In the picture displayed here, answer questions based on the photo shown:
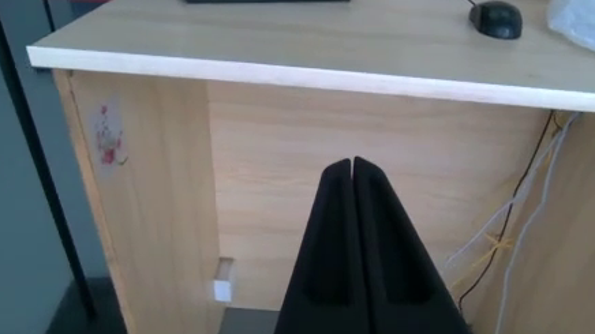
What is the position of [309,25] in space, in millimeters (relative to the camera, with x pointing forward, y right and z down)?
(472, 11, -147)

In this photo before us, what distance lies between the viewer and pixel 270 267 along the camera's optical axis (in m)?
1.082

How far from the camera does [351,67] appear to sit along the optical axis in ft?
1.249

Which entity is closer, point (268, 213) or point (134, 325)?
point (134, 325)

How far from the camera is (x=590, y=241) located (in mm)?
715

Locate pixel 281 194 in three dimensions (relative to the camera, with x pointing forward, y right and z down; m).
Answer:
(0.969, -0.037, 0.063)

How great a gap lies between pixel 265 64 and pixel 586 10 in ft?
1.174

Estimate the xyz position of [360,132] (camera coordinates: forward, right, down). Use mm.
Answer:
(879, 123, -65)

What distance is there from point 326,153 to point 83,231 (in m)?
0.911

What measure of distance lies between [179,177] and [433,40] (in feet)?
1.468

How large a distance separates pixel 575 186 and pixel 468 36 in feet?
1.503

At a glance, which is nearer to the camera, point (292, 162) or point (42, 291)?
point (292, 162)

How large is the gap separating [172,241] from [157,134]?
0.189m

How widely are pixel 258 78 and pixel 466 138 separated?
0.606 metres

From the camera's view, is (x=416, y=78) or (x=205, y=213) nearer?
(x=416, y=78)

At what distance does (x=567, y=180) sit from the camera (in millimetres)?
788

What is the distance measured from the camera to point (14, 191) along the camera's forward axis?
4.890ft

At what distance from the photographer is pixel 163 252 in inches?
26.28

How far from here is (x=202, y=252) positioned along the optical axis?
89.3 centimetres

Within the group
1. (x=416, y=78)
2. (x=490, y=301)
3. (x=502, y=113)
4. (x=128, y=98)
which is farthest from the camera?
(x=490, y=301)

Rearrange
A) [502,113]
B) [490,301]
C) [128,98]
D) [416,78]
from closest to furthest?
[416,78]
[128,98]
[502,113]
[490,301]

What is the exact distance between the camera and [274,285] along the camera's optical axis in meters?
1.116

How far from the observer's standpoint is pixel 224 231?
3.383 ft
